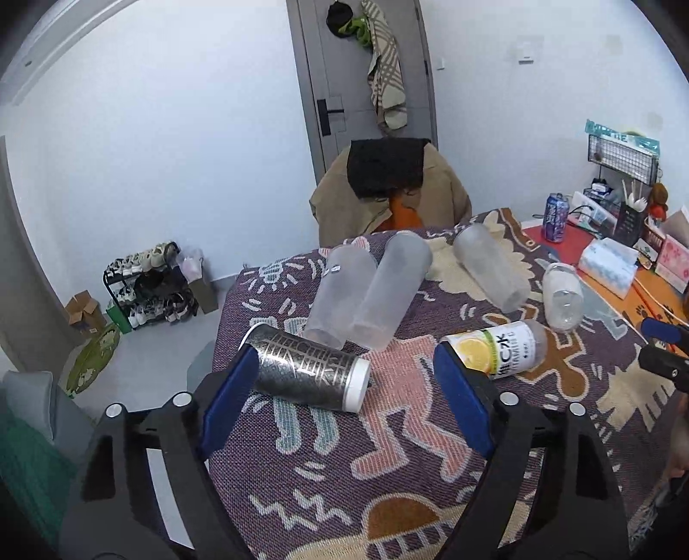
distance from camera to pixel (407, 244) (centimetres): 40.8
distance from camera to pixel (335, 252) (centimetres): 41.1
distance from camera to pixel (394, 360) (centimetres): 32.3
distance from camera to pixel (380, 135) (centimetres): 153.3
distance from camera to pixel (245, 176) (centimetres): 147.3
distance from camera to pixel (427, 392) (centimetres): 27.8
